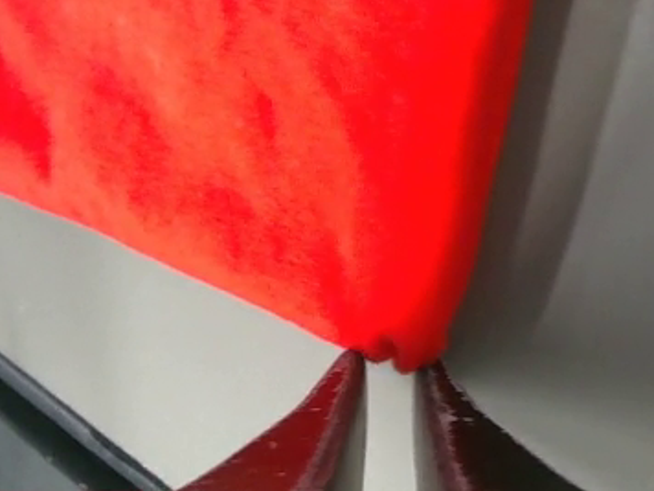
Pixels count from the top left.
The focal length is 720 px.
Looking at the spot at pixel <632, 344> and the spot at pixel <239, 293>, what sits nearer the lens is the spot at pixel <632, 344>.
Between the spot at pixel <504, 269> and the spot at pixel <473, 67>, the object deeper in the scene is the spot at pixel <504, 269>.
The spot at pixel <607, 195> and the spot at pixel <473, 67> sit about 3.0 centimeters from each other.
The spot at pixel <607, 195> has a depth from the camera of 11.2 centimeters.
